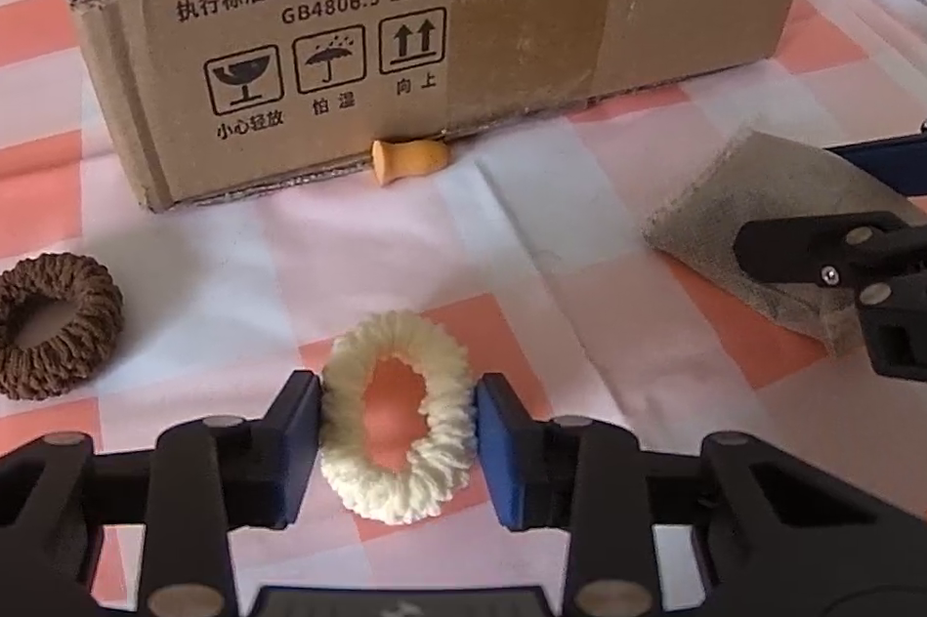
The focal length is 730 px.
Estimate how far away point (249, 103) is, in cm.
19.7
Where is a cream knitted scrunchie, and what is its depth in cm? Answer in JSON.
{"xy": [380, 489], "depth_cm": 13.5}
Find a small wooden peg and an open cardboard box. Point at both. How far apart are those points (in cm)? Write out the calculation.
Small wooden peg: pixel (409, 159), depth ≈ 22.1 cm
Open cardboard box: pixel (507, 30), depth ≈ 21.1 cm
Gap in the image plane ≈ 4.8 cm
Depth gap = 22.1 - 21.1 = 1.0 cm
Straight-line distance = √(gap in the image plane² + depth gap²) = √(4.8² + 1.0²) = 4.9 cm
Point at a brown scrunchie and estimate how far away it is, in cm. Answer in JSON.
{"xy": [43, 338], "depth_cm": 18.1}
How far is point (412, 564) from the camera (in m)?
0.15
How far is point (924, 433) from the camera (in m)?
0.16
